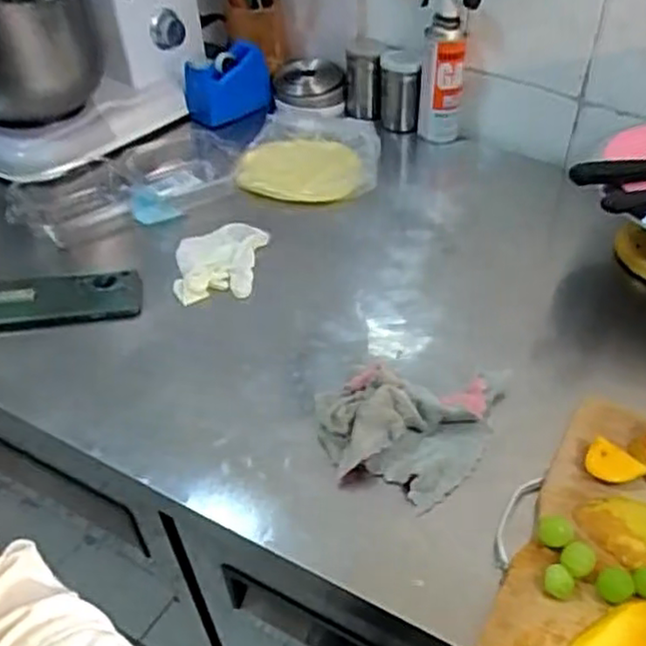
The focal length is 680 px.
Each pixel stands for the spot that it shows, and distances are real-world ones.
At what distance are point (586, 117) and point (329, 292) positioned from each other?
1.692 ft

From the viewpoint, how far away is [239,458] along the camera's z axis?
67.0 cm

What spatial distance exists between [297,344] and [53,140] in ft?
1.65

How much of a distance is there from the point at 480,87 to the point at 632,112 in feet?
0.76

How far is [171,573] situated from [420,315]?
43.1 cm

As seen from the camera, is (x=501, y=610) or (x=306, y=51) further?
(x=306, y=51)

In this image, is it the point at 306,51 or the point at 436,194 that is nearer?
the point at 436,194

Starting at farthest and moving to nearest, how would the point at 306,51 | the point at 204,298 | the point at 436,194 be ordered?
the point at 306,51, the point at 436,194, the point at 204,298

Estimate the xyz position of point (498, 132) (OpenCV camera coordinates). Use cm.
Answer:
(28.6, -30.4, 111.3)

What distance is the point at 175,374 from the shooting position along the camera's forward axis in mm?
785

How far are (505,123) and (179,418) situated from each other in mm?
709

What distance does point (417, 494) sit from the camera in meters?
0.63

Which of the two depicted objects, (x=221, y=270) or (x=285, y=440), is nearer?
(x=285, y=440)

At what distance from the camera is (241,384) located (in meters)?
0.76

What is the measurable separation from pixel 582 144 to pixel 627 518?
2.253ft

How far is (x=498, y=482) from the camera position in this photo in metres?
0.64

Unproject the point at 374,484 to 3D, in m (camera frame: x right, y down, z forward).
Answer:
(0.050, 0.156, 0.644)

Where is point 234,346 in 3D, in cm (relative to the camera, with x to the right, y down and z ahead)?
(-9.6, 3.1, 81.0)

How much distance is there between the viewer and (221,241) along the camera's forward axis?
0.91 m

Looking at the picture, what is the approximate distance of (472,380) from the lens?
723 mm

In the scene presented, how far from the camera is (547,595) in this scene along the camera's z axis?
52.8 centimetres

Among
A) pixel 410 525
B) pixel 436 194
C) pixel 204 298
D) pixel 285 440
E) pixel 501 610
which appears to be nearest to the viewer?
pixel 501 610

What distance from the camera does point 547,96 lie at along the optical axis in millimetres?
1049
